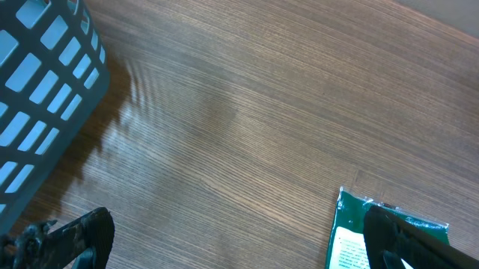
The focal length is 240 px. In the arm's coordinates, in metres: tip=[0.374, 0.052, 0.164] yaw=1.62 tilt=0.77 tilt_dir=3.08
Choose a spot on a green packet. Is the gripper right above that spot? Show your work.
Green packet: at (346, 256)
Spot straight below the gripper: (222, 214)
Offset right in the picture ≈ 0.133 m
Offset up in the picture ≈ -0.043 m
Picture right, in the arm's axes = (cos(yaw), sin(yaw)) = (cos(1.62), sin(1.62)) = (-0.049, 0.999)
Picture up, in the arm's axes = (-sin(yaw), cos(yaw)) = (-0.999, -0.049)
Move = offset right · picture right + offset up · picture up = 0.133 · (-0.049, 0.999) + (-0.043) · (-0.999, -0.049) = (0.036, 0.135) m
New position = tip + move = (0.374, 0.052) + (0.036, 0.135) = (0.410, 0.187) m
Length of the move = √(0.036² + 0.135²) = 0.140 m
Lined up (within 0.02 m)? 0.140 ≥ 0.02, so no
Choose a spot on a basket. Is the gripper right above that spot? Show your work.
Basket: at (54, 72)
Spot straight below the gripper: (222, 214)
Offset right in the picture ≈ -0.137 m
Offset up in the picture ≈ 0.106 m
Picture right, in the arm's axes = (cos(yaw), sin(yaw)) = (cos(1.62), sin(1.62)) = (-0.049, 0.999)
Picture up, in the arm's axes = (-sin(yaw), cos(yaw)) = (-0.999, -0.049)
Move = offset right · picture right + offset up · picture up = -0.137 · (-0.049, 0.999) + 0.106 · (-0.999, -0.049) = (-0.099, -0.142) m
New position = tip + move = (0.374, 0.052) + (-0.099, -0.142) = (0.275, -0.090) m
Length of the move = √((-0.099)² + (-0.142)²) = 0.173 m
Lined up (within 0.02 m)? 0.173 ≥ 0.02, so no
